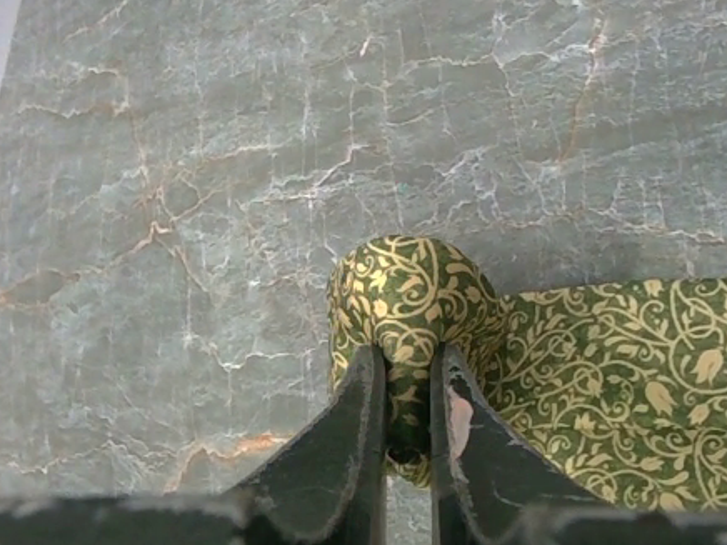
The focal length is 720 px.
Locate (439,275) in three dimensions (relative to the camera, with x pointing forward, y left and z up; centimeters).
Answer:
(14.0, -1.5, -0.1)

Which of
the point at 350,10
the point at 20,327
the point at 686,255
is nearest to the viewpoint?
the point at 686,255

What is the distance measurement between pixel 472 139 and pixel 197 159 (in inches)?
5.05

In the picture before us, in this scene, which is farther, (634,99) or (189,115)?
(189,115)

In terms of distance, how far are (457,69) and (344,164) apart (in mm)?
51

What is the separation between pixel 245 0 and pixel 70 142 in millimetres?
123

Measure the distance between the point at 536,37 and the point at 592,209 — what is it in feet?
0.18

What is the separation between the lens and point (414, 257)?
14.1 cm

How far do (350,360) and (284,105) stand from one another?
0.491 feet

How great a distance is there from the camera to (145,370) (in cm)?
29.8

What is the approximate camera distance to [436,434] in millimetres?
101

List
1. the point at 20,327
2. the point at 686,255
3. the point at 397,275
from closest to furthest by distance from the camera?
the point at 397,275 < the point at 686,255 < the point at 20,327

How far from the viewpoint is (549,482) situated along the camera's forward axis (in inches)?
3.20

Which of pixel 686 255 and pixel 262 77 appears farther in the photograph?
pixel 262 77

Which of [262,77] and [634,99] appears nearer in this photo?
[634,99]

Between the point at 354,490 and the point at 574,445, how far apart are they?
0.11 metres

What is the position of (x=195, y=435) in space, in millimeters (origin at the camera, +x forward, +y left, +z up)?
(274, 62, -61)

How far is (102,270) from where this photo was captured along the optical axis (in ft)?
1.07

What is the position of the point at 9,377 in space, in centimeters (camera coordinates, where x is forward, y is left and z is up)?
(36.2, 17.1, -5.1)

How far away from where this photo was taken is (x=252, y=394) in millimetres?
259

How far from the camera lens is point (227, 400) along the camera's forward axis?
0.27 m

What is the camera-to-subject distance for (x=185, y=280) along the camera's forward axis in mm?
290

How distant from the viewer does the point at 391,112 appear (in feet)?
0.78
